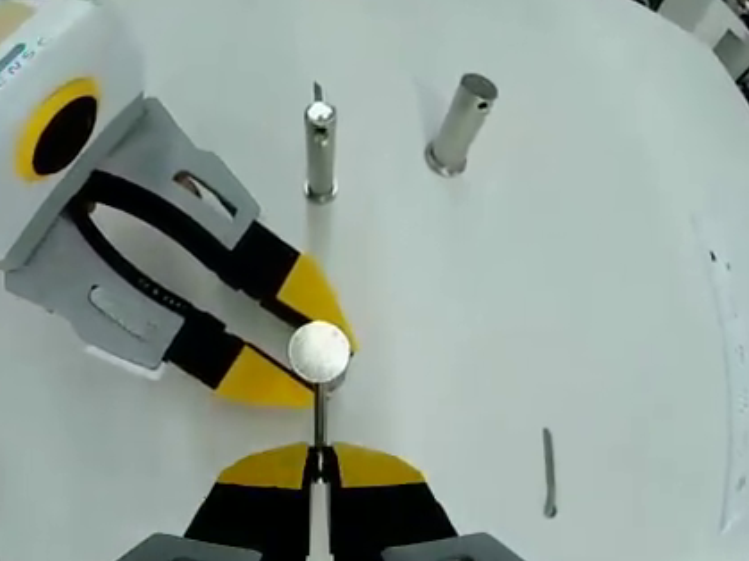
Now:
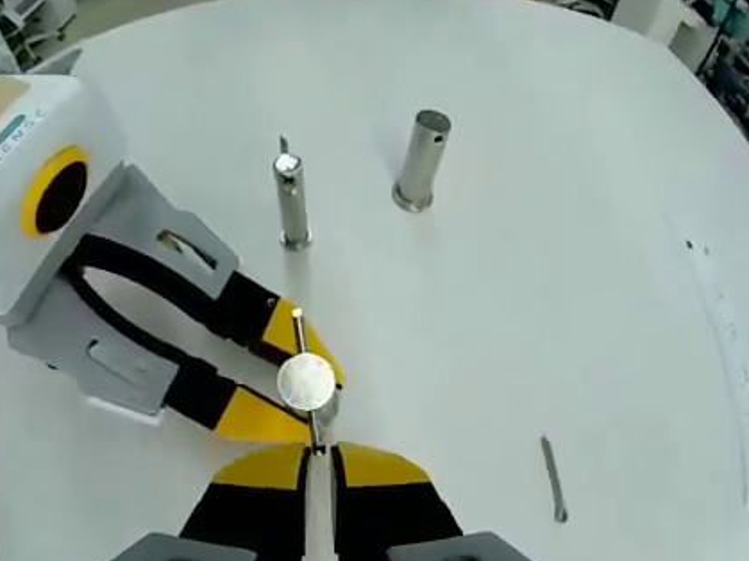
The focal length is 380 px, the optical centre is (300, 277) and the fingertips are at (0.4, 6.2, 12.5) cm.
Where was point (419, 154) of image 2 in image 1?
[459, 118]
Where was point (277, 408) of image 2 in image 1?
[285, 371]
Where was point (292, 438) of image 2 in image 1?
[297, 407]
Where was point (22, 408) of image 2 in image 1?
[22, 349]
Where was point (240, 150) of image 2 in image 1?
[271, 94]
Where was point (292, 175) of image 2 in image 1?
[324, 126]
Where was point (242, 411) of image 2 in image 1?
[247, 372]
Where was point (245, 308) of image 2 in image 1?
[262, 262]
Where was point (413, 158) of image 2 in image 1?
[453, 121]
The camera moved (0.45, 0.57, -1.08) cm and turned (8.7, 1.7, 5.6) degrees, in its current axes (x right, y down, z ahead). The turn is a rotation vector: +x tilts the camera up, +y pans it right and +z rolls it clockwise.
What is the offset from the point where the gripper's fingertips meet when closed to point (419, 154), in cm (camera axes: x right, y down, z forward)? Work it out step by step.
Match in image 1: (459, 118)
Lens distortion: too large to triangulate
Depth by eye ≈ 18.9 cm
Right of the camera ≈ 6.4 cm
Down from the camera ≈ -6.6 cm
From the fingertips = (right, down, depth) − fingertips = (6.4, -6.6, 18.9) − (0.4, 6.2, 12.5) = (6.0, -12.8, 6.4) cm
Between the fingers? no
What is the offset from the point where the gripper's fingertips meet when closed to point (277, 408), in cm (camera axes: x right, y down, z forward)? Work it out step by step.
Match in image 1: (285, 371)
Lens distortion: too large to triangulate
Depth by eye ≈ 13.6 cm
Right of the camera ≈ -0.8 cm
Down from the camera ≈ 4.9 cm
From the fingertips = (right, down, depth) − fingertips = (-0.8, 4.9, 13.6) − (0.4, 6.2, 12.5) = (-1.2, -1.3, 1.1) cm
Between the fingers? maybe
